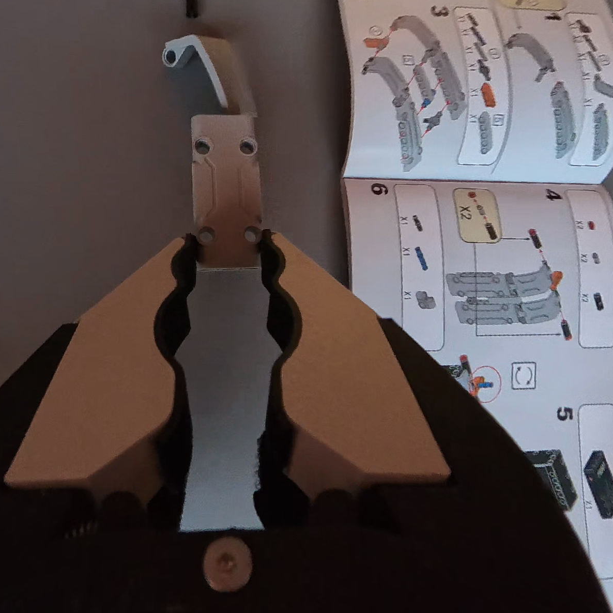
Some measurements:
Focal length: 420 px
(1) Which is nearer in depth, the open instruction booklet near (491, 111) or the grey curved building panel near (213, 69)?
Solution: the grey curved building panel
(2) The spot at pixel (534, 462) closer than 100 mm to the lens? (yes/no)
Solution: no
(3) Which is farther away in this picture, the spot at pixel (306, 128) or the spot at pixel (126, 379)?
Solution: the spot at pixel (306, 128)
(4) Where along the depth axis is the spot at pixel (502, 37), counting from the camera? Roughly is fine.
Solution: 186 mm
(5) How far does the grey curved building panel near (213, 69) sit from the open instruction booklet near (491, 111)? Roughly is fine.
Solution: 115 mm
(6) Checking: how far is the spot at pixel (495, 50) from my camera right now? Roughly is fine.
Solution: 183 mm
